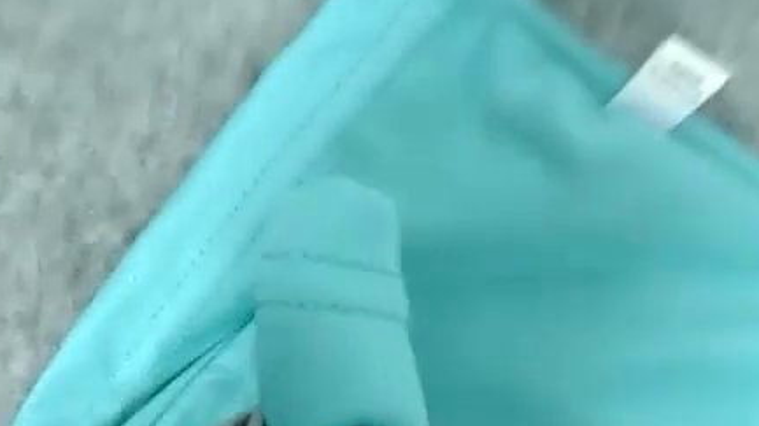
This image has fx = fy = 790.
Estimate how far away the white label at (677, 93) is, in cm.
15.4
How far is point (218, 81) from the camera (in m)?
0.142
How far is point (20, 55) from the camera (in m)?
0.138
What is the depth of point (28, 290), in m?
0.147
